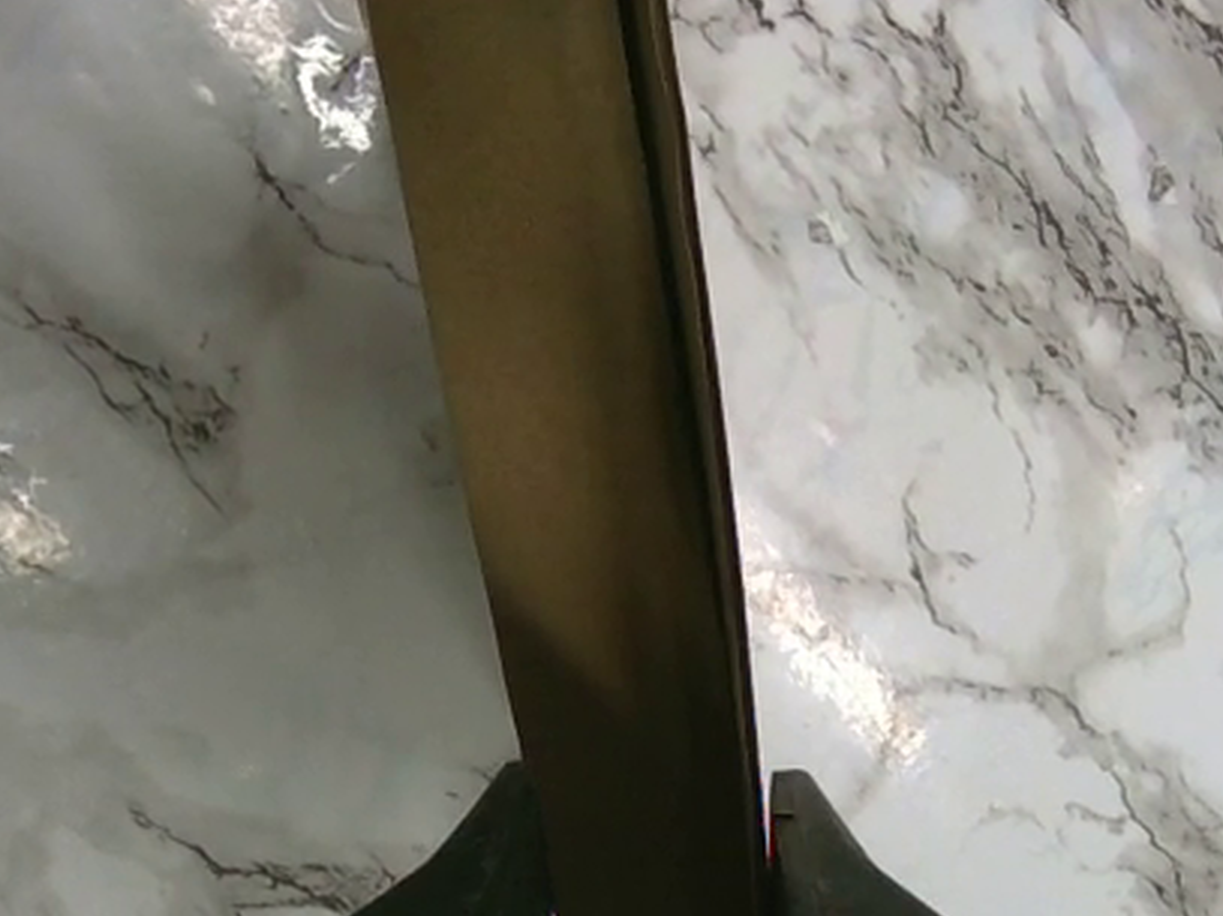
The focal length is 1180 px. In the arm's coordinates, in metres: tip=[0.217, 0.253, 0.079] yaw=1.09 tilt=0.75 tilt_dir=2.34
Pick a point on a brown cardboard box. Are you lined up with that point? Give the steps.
Brown cardboard box: pixel (518, 25)
Where the gripper would land, going straight down: (669, 795)
Gap right in the image ≈ -0.020 m
Gap up in the image ≈ 0.081 m
Image right, in the arm's axes = (cos(yaw), sin(yaw)) = (cos(1.09), sin(1.09)) = (0.462, 0.887)
Image up, in the arm's axes = (-sin(yaw), cos(yaw)) = (-0.887, 0.462)
Move = gap right × image right + gap up × image up = -0.020 × (0.462, 0.887) + 0.081 × (-0.887, 0.462) = (-0.081, 0.020) m
New position = tip + move = (0.217, 0.253) + (-0.081, 0.020) = (0.136, 0.273) m
Length of the move = √((-0.081)² + 0.020²) = 0.083 m
Lined up (within 0.02 m)? 0.083 ≥ 0.02, so no
